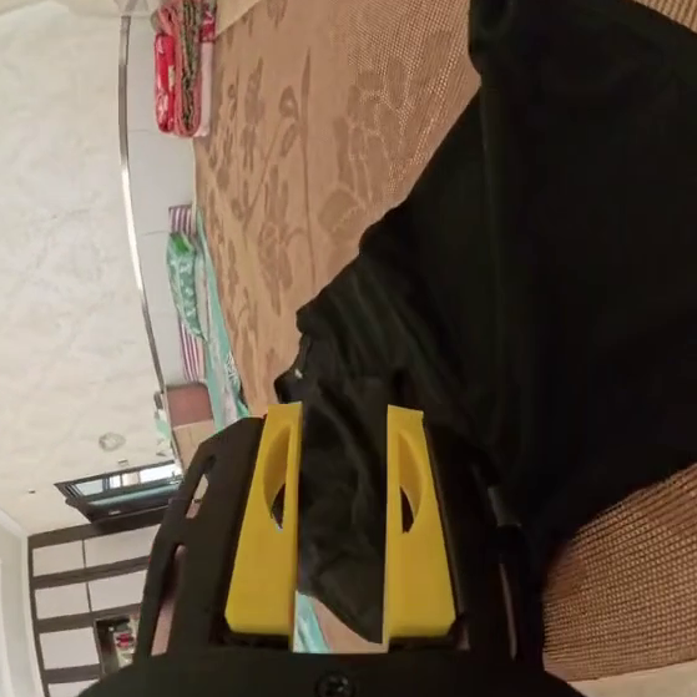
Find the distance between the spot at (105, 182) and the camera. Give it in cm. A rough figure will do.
Looks like 123 centimeters.
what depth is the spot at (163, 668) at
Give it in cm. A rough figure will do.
Somewhere near 4 centimeters.
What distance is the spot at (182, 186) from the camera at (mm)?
About 1398 millimeters.
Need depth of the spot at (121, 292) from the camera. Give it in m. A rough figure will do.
I'd say 1.58 meters.
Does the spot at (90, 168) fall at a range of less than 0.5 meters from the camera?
No
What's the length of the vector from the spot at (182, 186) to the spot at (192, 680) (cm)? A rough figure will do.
They're about 173 centimeters apart.
